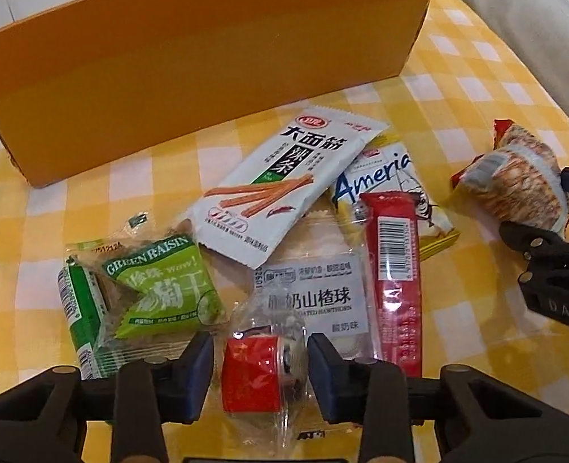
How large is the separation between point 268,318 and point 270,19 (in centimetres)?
16.2

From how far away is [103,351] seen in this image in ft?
0.554

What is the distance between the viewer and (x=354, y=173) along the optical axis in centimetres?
24.7

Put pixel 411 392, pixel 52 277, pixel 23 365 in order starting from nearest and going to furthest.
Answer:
pixel 411 392 < pixel 23 365 < pixel 52 277

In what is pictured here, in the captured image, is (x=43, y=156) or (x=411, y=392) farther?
(x=43, y=156)

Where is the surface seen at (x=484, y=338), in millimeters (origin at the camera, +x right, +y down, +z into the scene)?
(114, 60, 215)

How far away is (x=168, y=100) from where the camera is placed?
232 millimetres

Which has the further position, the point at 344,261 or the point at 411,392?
the point at 344,261

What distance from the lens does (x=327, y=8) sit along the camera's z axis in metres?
0.228

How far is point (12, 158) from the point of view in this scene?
0.667ft

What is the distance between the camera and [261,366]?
137 mm

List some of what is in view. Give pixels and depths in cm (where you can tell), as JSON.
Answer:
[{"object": "white strip packet", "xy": [285, 182], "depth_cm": 22.7}, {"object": "open orange box", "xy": [206, 36], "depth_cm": 20.6}, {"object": "clear hawthorn-ball bag", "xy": [308, 295]}, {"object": "green raisin pack", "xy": [156, 290], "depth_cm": 17.3}, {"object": "Mimi peanut packet", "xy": [516, 182], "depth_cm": 21.7}, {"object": "yellow pack", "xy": [382, 171], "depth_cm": 24.9}]

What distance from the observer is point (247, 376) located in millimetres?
136

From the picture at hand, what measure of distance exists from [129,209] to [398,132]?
187mm

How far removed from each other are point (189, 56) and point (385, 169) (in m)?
0.132

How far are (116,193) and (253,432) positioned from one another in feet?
0.511

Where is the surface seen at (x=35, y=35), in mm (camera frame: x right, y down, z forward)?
(-112, -91, 153)

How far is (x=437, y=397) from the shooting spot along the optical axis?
0.298ft
